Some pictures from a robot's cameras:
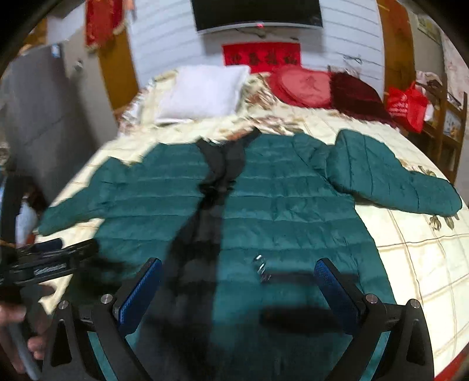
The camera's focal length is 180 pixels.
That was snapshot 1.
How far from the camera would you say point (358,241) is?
0.185 meters.

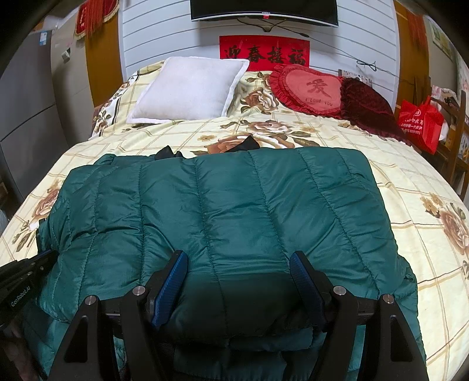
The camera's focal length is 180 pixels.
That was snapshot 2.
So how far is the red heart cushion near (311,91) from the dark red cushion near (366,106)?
About 0.340 meters apart.

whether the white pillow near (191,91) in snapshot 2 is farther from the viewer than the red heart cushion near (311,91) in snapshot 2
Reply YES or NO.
NO

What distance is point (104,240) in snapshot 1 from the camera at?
I'd estimate 0.234 meters.

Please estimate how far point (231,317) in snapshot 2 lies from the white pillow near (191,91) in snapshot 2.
I get 0.673 meters.

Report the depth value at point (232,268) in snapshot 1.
The depth is 0.182 meters.

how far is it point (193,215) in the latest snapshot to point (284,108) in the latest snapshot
Best guess: 0.824 meters.

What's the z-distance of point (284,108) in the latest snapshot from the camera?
It's 0.748 meters away.

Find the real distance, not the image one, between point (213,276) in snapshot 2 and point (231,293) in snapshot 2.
approx 0.016 meters

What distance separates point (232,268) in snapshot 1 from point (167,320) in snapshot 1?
0.087 meters

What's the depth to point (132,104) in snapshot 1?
Close to 0.802 meters.

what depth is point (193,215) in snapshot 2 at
Looks like 0.132 meters.

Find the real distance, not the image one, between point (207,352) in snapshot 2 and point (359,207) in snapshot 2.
About 0.153 meters, straight-line.

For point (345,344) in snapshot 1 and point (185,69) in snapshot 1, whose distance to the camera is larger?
Point (185,69) in snapshot 1 is deeper.

